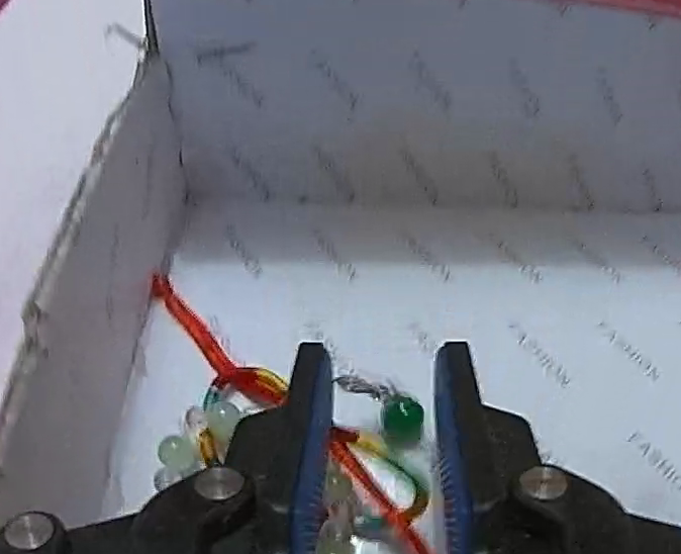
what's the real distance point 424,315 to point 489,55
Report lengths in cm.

My estimate is 6.9 centimeters.

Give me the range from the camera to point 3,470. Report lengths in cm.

About 8.3 centimeters from the camera.

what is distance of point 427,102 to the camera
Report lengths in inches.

6.3 inches.

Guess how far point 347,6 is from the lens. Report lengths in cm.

It's 13.8 centimeters away.

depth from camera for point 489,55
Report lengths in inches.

Roughly 5.8 inches.

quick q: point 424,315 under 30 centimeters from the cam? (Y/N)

Y.

